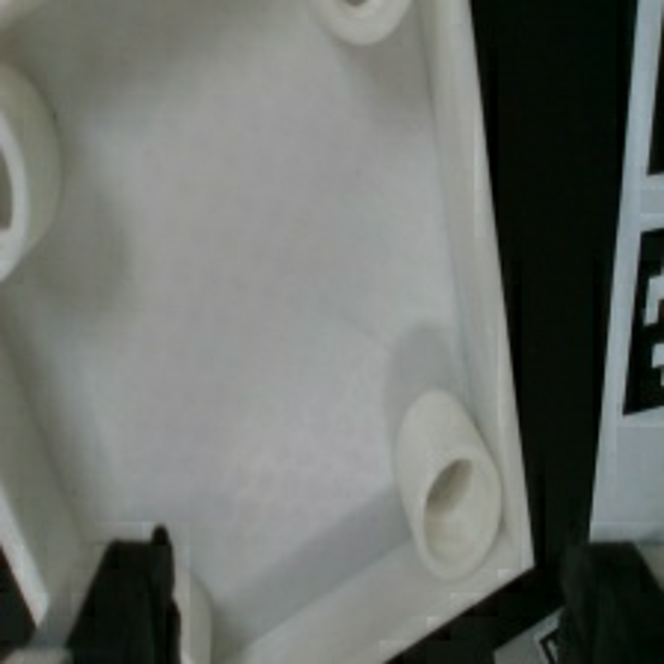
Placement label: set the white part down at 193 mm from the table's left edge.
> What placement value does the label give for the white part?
The label gives 193 mm from the table's left edge.
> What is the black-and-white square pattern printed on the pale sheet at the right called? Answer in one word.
Marker
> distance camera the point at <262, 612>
about 19.8 centimeters
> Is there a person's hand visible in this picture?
No, there is no hand in view.
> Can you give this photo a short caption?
White plastic piece with hollow corner posts
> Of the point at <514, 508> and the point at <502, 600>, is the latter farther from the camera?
yes
